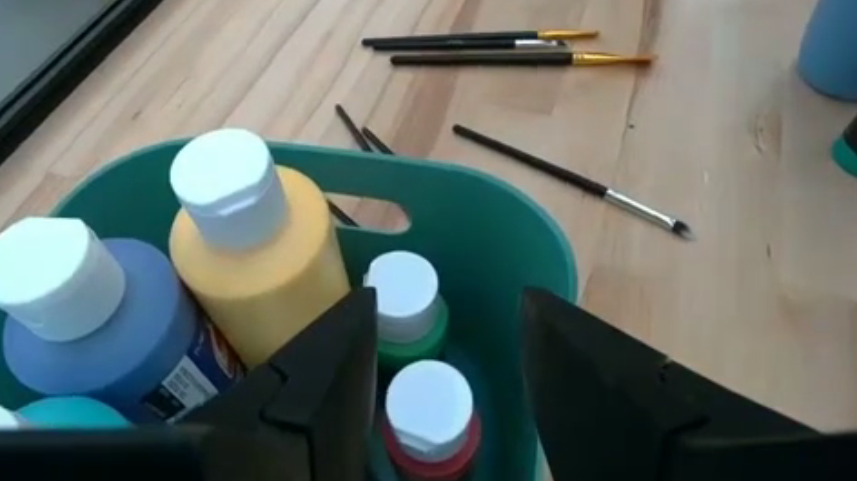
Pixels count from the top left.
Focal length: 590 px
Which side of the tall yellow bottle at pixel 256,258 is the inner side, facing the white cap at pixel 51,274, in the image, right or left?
left

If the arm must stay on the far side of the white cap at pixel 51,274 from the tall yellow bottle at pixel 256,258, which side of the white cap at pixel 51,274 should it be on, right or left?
left

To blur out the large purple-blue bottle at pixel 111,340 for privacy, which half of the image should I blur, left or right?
left

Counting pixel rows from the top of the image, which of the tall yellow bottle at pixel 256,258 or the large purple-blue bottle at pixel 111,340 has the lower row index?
the tall yellow bottle

